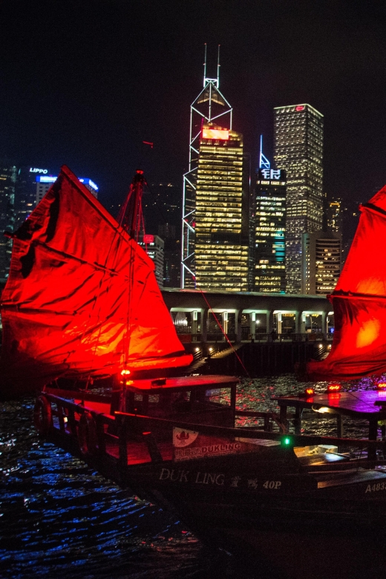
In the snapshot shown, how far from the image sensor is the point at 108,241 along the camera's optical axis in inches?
578

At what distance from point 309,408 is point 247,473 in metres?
3.74

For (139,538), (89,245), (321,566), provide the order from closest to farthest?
1. (321,566)
2. (139,538)
3. (89,245)

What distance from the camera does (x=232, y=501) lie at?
9594 mm

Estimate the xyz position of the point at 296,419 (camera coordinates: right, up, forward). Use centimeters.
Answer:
(286, -358, 1343)

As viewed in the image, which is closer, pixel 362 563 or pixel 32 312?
pixel 362 563

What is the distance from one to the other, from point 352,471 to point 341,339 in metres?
4.57

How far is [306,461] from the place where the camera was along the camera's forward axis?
465 inches

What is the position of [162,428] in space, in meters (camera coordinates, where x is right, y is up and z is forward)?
(-0.67, -3.10, 10.80)

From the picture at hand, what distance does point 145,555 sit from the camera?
10.9 m

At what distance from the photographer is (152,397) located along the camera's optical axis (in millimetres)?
13070

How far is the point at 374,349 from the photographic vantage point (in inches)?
580

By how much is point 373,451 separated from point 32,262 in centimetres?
962

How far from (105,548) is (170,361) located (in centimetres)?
587

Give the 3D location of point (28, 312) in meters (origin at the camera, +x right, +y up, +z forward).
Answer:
(-4.25, -0.60, 12.55)

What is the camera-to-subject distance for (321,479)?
1020cm

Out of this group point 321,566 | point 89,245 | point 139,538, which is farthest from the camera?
point 89,245

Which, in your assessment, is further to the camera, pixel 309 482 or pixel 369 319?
pixel 369 319

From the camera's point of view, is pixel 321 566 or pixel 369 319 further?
pixel 369 319

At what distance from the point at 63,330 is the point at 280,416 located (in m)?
6.40

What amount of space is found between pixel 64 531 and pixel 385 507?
25.4 feet

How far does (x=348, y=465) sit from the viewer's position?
1080 cm

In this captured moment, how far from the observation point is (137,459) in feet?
33.0
